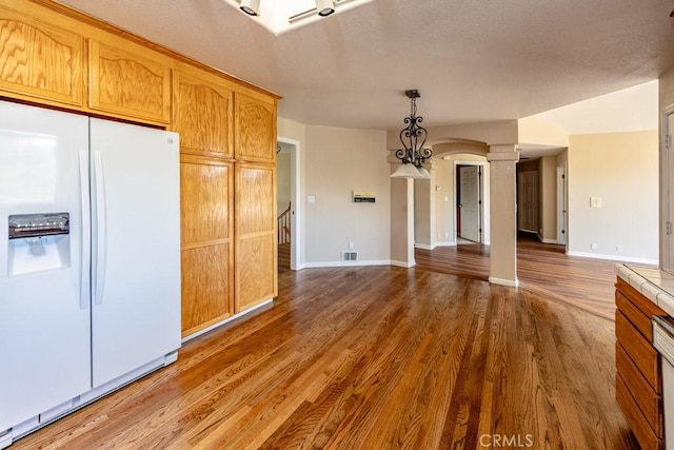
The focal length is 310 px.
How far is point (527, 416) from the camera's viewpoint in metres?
1.78

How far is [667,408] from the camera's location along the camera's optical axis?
1.20 meters

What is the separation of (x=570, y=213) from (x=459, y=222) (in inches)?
130

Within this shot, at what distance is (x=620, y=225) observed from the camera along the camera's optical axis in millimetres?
6074

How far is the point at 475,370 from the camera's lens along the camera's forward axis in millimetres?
2260

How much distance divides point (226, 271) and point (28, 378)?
1.52m

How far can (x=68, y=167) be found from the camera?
5.71 ft

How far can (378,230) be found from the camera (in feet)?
18.7

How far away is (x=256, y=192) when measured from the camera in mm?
3320

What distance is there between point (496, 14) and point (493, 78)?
3.72 ft

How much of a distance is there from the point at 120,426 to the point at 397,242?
463 centimetres

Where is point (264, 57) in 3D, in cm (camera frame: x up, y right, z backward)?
(138, -59, -254)

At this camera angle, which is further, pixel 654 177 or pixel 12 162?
pixel 654 177

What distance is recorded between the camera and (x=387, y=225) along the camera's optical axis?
18.7 feet

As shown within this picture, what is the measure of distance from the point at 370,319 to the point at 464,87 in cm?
258

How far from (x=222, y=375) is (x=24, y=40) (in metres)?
2.32

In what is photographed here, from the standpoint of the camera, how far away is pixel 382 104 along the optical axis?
12.6 ft

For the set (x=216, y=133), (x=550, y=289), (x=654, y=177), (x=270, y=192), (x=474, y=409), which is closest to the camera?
(x=474, y=409)

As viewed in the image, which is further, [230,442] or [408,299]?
[408,299]

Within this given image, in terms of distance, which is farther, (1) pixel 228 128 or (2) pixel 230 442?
(1) pixel 228 128

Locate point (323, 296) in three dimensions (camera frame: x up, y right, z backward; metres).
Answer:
(-0.92, -0.17, -3.95)

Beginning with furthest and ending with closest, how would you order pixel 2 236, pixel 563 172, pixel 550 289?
1. pixel 563 172
2. pixel 550 289
3. pixel 2 236

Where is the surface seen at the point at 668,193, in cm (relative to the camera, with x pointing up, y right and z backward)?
(27, 286, -267)
